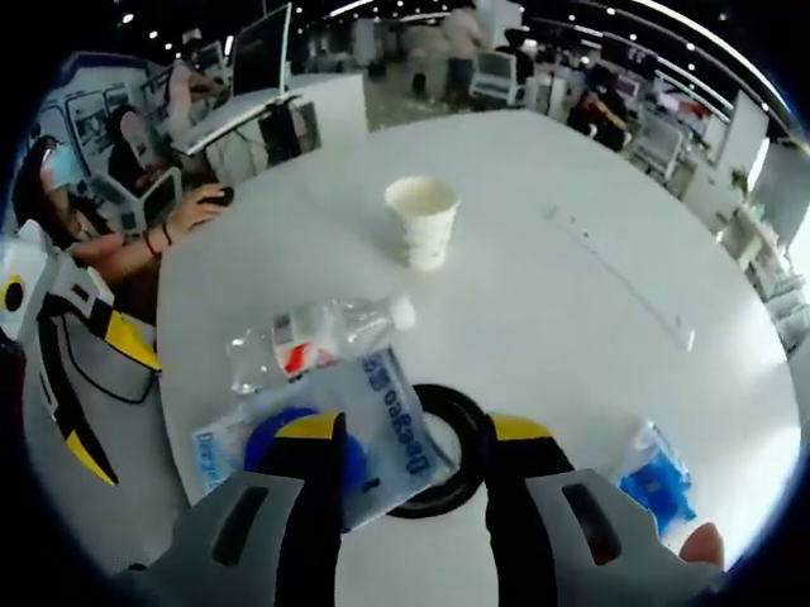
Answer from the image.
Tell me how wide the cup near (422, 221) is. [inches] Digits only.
2.1
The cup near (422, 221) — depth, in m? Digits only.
0.228
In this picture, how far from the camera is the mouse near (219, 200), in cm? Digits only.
37.9
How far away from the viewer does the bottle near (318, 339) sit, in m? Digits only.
0.188
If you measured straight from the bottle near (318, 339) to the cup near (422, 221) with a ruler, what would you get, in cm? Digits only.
13.1
